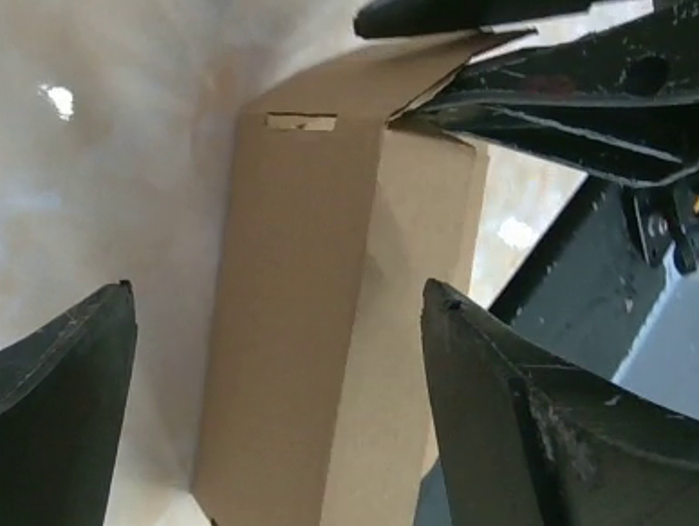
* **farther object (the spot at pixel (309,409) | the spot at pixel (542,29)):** The spot at pixel (542,29).
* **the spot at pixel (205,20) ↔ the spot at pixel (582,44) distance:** 113 mm.
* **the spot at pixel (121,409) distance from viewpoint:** 137 mm.
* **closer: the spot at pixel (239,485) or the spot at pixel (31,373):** The spot at pixel (31,373).
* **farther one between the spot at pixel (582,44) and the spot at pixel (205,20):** The spot at pixel (205,20).
